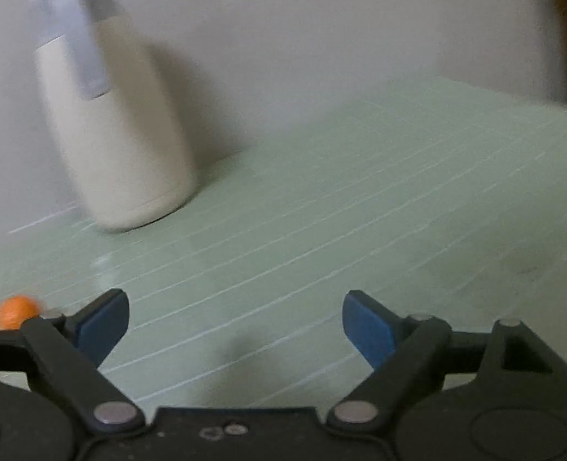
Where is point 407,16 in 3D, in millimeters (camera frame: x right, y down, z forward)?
(202, -325, 550)

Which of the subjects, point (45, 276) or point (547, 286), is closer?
point (547, 286)

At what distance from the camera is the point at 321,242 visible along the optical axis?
28.5 centimetres

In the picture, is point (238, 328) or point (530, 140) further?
point (530, 140)

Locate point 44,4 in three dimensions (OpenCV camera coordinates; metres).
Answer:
(-0.218, -0.209, 0.287)

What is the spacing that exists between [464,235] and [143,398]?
0.210 metres

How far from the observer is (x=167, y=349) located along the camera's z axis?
0.724ft

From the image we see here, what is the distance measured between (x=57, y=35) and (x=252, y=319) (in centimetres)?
30.5

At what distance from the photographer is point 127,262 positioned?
1.080 feet

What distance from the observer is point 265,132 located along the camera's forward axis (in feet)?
1.750

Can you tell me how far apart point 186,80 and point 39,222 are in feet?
0.880

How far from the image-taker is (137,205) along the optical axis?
37.7cm

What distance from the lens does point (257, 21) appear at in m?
0.476

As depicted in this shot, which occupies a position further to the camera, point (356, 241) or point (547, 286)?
point (356, 241)

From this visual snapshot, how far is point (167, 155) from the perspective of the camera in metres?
0.384

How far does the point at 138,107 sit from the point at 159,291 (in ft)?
0.589

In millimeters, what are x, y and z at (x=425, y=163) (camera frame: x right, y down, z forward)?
(130, -58, 350)

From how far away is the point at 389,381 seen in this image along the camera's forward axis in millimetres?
69

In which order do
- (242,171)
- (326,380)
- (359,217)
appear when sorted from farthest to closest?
(242,171) → (359,217) → (326,380)

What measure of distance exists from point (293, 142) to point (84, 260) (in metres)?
0.288

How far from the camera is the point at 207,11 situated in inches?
17.69

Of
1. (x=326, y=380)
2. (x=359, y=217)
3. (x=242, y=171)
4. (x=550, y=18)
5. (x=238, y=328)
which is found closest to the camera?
(x=326, y=380)

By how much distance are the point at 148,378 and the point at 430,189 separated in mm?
243
